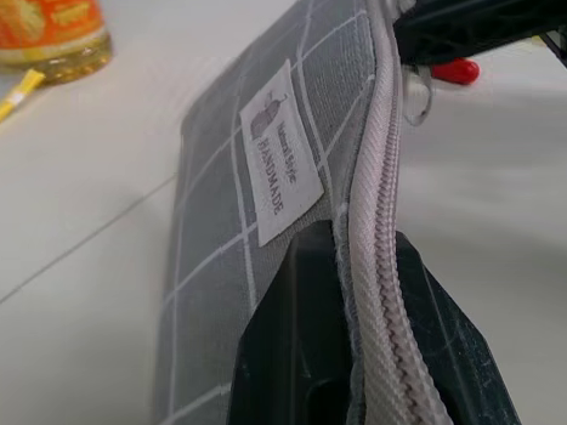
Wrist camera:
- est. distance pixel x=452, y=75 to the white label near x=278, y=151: 25cm
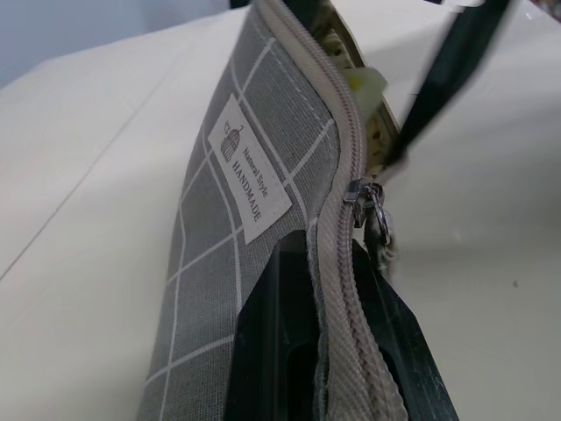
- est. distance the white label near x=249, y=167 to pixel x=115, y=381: 10cm
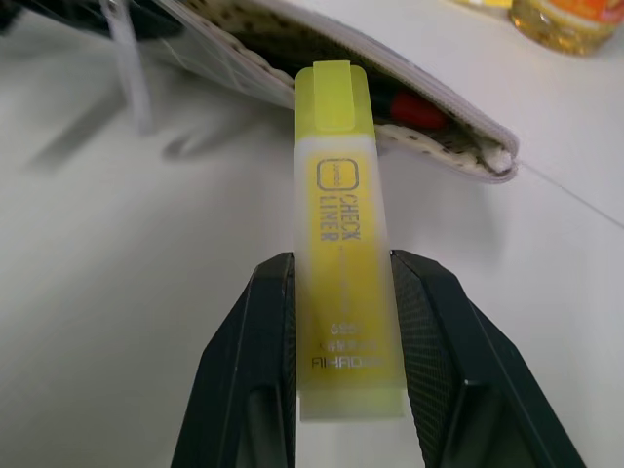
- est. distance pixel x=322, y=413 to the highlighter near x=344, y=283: 3cm
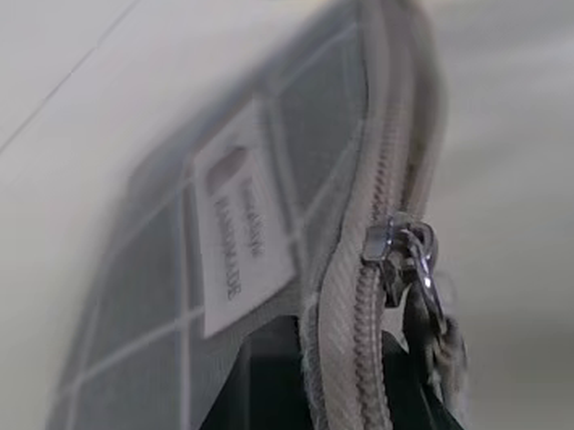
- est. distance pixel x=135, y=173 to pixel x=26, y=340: 9cm
